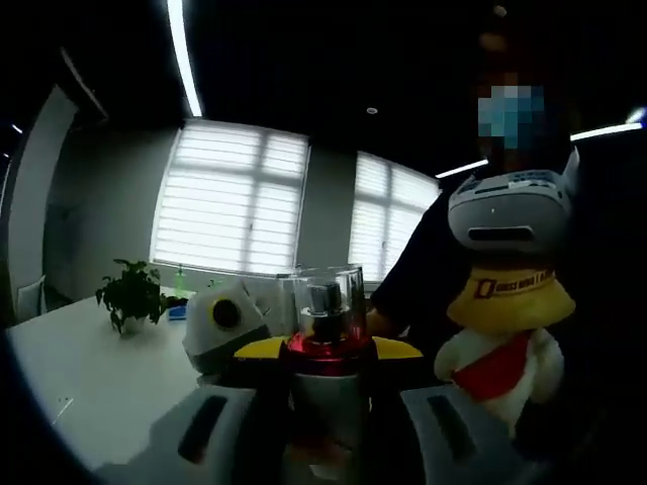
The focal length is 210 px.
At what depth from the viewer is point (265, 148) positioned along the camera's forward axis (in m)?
2.420

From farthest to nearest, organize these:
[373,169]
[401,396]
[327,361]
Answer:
1. [373,169]
2. [327,361]
3. [401,396]

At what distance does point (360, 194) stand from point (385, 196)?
44.0 centimetres

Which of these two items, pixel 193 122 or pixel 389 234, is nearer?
pixel 193 122

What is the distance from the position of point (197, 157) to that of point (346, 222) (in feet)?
6.852

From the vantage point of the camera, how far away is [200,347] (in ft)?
0.403

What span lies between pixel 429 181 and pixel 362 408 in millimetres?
3990

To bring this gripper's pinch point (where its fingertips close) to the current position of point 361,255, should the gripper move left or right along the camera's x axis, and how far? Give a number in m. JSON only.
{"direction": "right", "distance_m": 0.447}

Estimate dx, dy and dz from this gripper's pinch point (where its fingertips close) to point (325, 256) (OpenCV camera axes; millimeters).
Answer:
(-38, 127, 2503)

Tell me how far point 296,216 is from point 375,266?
1.287 m

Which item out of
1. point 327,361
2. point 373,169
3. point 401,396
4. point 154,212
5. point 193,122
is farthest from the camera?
point 373,169

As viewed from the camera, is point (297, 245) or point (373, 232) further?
point (373, 232)

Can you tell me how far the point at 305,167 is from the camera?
2.591 meters

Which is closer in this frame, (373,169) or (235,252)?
(235,252)

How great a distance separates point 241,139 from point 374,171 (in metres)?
1.914

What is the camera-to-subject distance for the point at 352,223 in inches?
110.57

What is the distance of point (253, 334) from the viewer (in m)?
0.164

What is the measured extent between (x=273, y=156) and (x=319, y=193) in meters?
0.764

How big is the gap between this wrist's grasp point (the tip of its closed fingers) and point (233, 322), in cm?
8.0

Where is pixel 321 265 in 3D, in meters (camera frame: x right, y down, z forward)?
(-0.078, 0.288, 2.605)

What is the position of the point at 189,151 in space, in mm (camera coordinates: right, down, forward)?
(-1711, -1118, 2053)

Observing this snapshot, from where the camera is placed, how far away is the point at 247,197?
7.670 ft

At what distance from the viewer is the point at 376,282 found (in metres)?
2.931

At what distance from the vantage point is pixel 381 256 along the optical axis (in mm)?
2977

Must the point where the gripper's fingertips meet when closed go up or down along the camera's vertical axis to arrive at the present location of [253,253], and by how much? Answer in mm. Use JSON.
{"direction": "down", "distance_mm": 81}

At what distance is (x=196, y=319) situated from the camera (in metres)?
0.128

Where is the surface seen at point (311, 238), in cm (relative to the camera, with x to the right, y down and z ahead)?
(-19.8, -3.3, 256.9)
